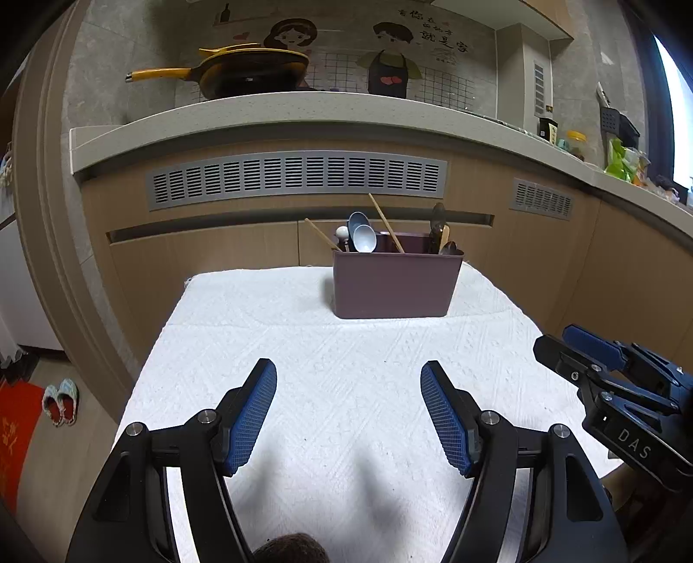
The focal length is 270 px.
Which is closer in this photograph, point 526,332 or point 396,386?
point 396,386

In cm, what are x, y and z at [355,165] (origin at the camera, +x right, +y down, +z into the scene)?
(1.4, -22.7, 43.9)

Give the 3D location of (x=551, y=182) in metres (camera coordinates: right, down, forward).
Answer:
(0.536, -0.290, 0.506)

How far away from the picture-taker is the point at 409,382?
285 millimetres

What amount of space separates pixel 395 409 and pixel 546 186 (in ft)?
2.186

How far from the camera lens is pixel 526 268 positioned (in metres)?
0.630

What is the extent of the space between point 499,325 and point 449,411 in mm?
360

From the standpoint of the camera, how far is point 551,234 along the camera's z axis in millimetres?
588

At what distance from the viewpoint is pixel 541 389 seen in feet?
0.852

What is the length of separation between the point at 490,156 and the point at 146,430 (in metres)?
0.641

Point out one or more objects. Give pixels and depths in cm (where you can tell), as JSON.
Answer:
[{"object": "yellow handle", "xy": [167, 73]}, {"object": "mauve rectangular plastic utensil bin", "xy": [396, 283], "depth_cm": 35.8}, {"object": "white textured cloth", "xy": [347, 368], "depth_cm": 30.1}]

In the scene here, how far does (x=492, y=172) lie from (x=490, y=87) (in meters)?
0.813

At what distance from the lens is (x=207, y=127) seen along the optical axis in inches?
13.12

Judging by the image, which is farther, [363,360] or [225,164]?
[225,164]

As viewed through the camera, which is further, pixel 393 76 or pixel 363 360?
pixel 393 76

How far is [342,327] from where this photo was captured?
36.7 centimetres

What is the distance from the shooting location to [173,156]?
35.9 centimetres

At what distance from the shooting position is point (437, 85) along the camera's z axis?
0.806 metres
